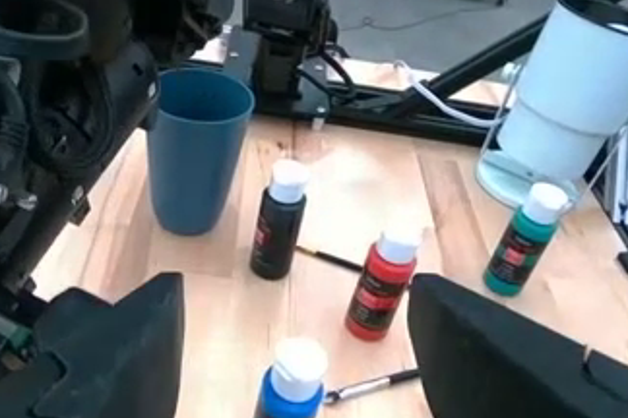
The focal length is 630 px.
Question: Relative to the hand, does the dark blue cup seen at (206, 105) fall on the left or right?
Answer: left

Question: In the gripper's own coordinates, how far up or down is the blue bottle seen at (291, 386) from its approach axis (centimetres)? Leave out the unit. Count up as positive.
Answer: -14.7

Question: how far forward must the claw go to be level with the dark blue cup seen at (206, 105)
Use centimetres. Leave out the unit.
Answer: 41.8

